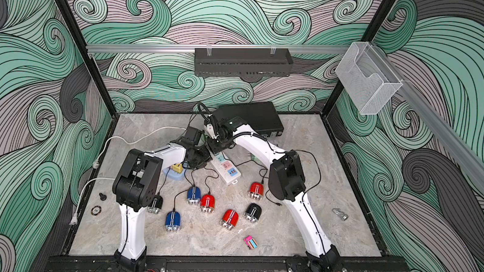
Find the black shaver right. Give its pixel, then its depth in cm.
(253, 212), 85.2 cm
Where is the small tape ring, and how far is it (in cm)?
(96, 210), 88.6 cm
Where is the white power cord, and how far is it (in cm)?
(95, 164), 106.0 cm
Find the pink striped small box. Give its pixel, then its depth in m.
(252, 244), 0.777 m
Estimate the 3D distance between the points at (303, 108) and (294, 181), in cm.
73.8
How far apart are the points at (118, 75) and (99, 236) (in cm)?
72.2
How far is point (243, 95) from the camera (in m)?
1.21
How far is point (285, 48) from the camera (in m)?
0.96
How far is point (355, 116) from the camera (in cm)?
103.3
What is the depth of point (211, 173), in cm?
99.7
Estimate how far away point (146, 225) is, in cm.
85.1
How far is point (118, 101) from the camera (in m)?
1.22
